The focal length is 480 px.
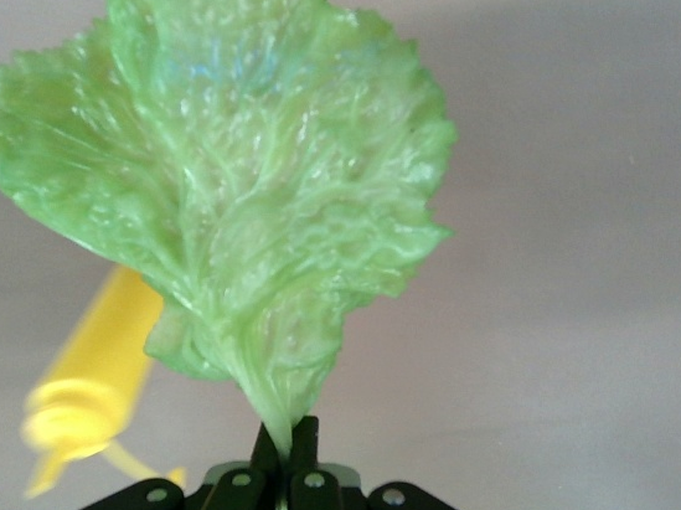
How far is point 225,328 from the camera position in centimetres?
12.2

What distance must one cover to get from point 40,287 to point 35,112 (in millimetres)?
316

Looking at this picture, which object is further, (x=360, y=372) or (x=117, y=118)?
(x=360, y=372)

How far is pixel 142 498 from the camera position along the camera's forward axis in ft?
0.343

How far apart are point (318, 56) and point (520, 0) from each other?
0.759ft

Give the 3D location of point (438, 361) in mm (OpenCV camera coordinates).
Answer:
(87, 95, 429)

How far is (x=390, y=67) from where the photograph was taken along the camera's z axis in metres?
0.115

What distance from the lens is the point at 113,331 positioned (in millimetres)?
277

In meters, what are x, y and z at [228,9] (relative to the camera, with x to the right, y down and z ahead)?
(-0.024, -0.052, 0.103)

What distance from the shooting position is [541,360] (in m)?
0.436

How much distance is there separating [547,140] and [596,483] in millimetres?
423

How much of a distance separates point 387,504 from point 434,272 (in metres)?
0.284

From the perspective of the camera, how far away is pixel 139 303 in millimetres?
306

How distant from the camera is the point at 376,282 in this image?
0.128 metres

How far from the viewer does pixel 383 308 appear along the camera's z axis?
39.4 cm

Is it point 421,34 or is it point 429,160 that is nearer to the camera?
point 429,160

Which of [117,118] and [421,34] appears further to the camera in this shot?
[421,34]

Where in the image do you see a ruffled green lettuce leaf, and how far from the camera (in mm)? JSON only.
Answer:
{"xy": [228, 194], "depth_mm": 113}
